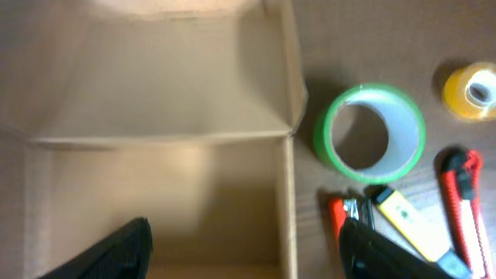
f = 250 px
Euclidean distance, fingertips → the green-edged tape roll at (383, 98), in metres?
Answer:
I estimate 0.203 m.
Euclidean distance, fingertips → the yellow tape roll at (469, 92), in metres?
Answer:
I estimate 0.288 m.
